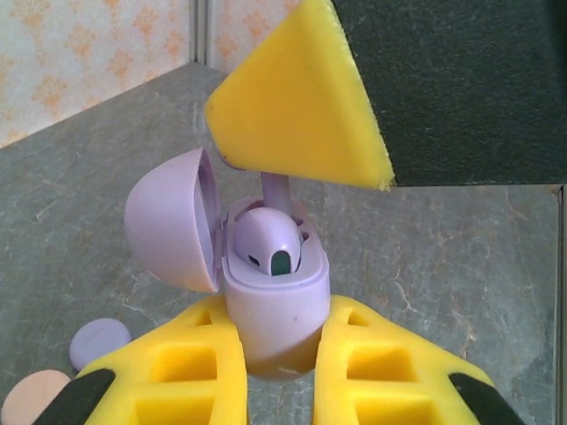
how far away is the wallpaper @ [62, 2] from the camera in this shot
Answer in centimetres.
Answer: Its depth is about 61.3 centimetres.
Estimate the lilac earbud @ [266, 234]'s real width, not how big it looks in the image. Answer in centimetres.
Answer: I'd put it at 1.2 centimetres.
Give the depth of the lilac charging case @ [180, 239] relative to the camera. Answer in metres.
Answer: I'd say 0.070 metres.
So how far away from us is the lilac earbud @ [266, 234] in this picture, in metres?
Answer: The lilac earbud @ [266, 234] sits about 0.075 metres away.
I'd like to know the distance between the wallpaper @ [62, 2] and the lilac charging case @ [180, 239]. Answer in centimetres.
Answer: 66.7 centimetres or so.
